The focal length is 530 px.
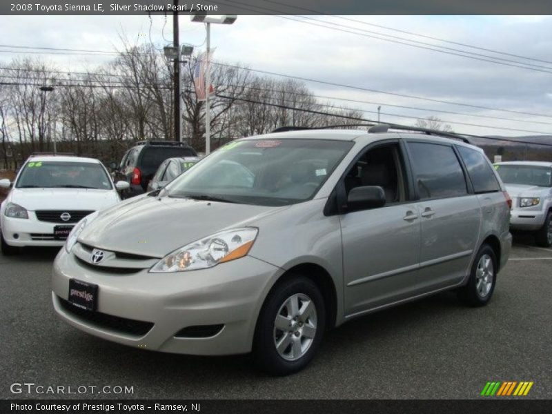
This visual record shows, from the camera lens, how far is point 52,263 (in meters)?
7.30

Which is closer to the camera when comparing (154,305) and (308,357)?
(154,305)

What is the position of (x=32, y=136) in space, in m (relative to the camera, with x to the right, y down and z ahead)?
(-27.98, -8.11, 60.75)

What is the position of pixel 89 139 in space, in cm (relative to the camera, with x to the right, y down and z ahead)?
(-1864, -679, 5288)

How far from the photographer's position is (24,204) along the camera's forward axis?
7520mm

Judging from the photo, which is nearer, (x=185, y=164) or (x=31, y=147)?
(x=185, y=164)

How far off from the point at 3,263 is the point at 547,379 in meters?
6.70

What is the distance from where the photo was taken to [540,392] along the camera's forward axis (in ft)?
11.7

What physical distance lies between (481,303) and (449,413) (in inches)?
109

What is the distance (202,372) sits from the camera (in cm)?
362

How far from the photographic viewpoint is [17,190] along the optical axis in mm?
8070

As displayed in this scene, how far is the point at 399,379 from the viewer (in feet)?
12.0

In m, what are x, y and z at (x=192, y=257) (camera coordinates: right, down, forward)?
(-0.52, 0.32, 3.31)

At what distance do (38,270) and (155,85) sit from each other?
34.2 meters

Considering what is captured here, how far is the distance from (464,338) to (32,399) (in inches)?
135

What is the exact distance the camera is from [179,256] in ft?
10.9

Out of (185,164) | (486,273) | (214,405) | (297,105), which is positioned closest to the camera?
(214,405)

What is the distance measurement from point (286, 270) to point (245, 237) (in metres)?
0.34

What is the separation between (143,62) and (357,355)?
122 ft

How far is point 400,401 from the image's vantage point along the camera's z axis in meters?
3.32

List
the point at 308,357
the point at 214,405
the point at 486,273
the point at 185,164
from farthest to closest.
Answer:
the point at 185,164, the point at 486,273, the point at 308,357, the point at 214,405

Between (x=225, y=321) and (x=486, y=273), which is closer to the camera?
(x=225, y=321)

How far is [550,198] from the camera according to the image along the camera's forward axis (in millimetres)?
11172
